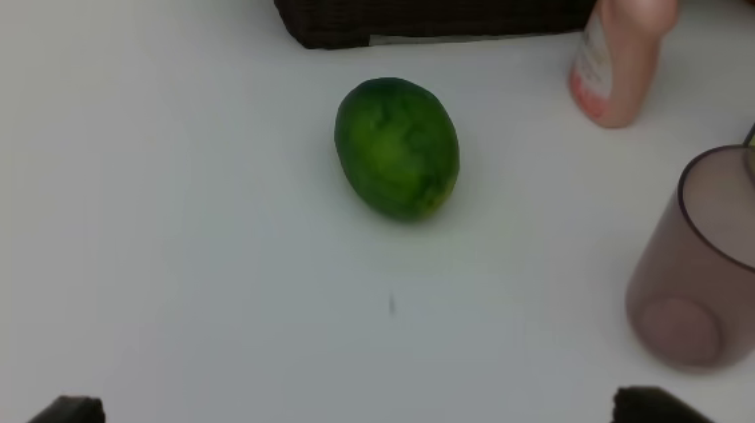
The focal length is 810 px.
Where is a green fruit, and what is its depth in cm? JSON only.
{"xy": [396, 150], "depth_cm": 42.1}
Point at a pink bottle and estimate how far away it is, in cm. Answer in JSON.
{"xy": [624, 38], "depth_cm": 44.1}
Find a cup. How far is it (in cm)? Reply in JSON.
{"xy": [699, 262], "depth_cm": 33.5}
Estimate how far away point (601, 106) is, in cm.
48.1
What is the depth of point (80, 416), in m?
0.111
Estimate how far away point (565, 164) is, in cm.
47.8
